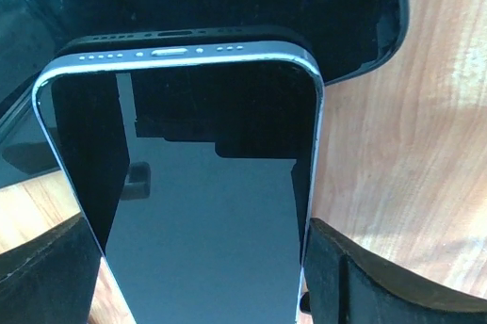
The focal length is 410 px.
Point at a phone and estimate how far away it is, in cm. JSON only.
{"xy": [181, 124], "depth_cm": 10.0}
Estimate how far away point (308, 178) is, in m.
0.111
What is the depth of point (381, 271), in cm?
9.1
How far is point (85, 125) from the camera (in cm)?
10.1
